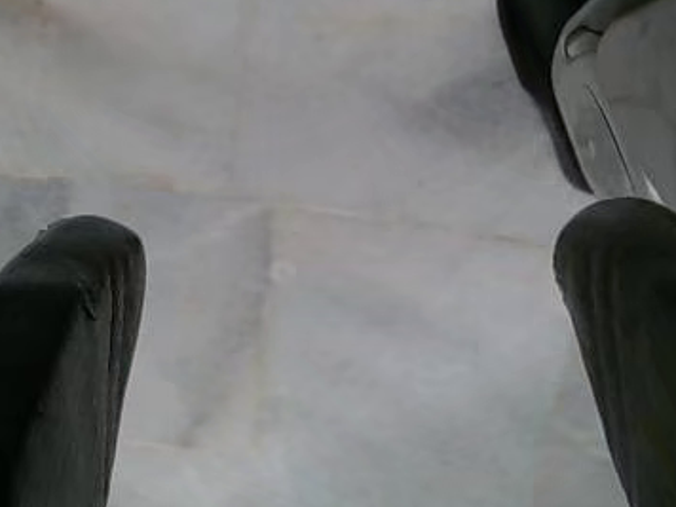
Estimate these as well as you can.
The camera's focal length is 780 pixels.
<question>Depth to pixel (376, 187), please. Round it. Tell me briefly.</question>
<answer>Measured from the camera, pixel (376, 187) is 0.65 m away.</answer>
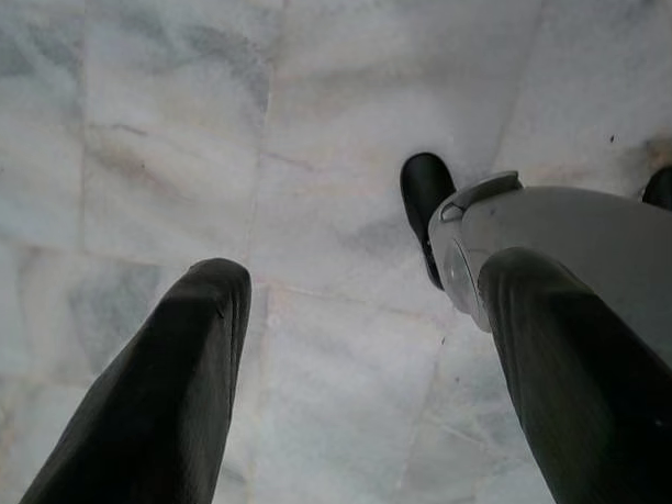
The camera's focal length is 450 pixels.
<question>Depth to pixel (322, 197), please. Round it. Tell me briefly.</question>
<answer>Measured from the camera, pixel (322, 197) is 0.64 m away.</answer>
